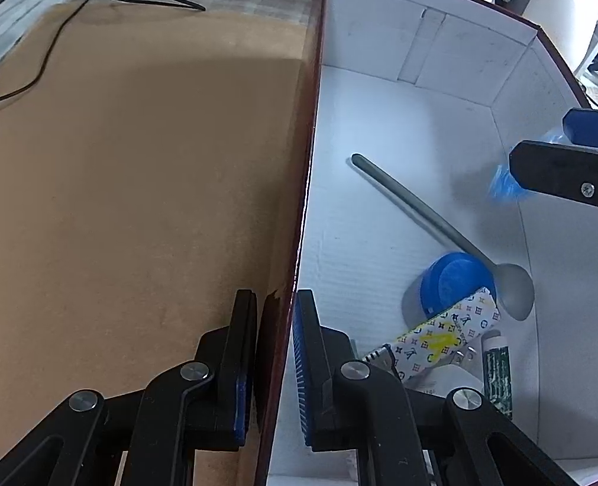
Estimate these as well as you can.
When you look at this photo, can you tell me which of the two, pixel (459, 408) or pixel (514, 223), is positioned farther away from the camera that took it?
pixel (514, 223)

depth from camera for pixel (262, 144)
about 23.6 cm

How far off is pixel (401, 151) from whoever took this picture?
about 25.4 cm

